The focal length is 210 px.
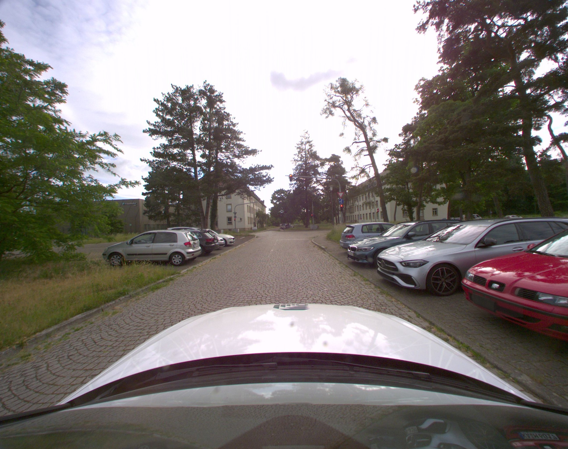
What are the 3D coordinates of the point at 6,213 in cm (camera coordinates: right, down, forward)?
(-827, -28, 624)

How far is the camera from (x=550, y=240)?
11.4ft

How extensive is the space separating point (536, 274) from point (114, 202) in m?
12.3

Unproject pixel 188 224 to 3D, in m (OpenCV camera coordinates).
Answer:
(-23.91, 0.22, 51.18)

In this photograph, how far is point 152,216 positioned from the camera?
48.2 meters

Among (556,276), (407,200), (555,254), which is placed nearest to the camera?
(556,276)

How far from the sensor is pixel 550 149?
9034 millimetres

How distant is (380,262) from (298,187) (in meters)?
45.9

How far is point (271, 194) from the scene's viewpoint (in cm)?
6976

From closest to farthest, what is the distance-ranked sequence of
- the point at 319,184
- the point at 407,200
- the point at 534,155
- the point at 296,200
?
the point at 534,155 < the point at 407,200 < the point at 319,184 < the point at 296,200

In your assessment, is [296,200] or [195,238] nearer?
[195,238]

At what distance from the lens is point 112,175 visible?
34.6ft

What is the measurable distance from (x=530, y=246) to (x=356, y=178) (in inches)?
972

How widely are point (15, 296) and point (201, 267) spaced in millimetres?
4859

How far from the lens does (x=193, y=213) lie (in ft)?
168

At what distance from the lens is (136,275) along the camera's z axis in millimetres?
6388

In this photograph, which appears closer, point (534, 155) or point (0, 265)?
point (0, 265)

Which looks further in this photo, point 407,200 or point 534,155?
point 407,200

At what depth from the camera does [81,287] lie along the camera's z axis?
17.9ft

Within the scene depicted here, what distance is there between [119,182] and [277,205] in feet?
179

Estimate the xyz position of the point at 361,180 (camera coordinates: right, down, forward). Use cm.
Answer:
(1032, -596, 2999)

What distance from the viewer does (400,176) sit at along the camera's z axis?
3517cm

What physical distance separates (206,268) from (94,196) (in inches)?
195
